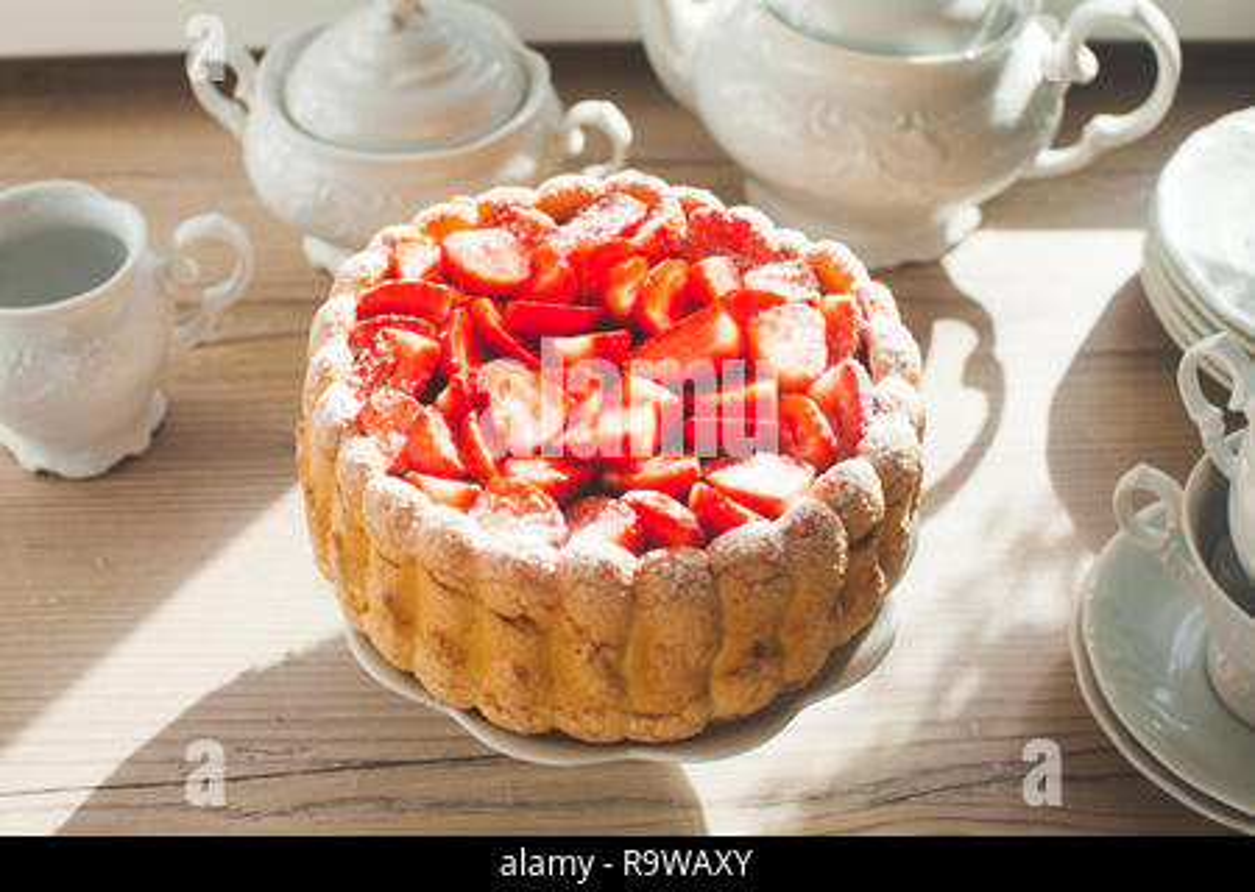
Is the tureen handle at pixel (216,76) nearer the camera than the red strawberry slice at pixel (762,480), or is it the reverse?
red strawberry slice
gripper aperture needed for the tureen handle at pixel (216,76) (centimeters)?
2.7
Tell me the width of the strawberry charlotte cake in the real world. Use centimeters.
19.7
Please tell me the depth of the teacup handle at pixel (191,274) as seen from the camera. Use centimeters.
72.6
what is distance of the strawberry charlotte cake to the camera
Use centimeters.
60.5
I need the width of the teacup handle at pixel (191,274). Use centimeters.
3.4
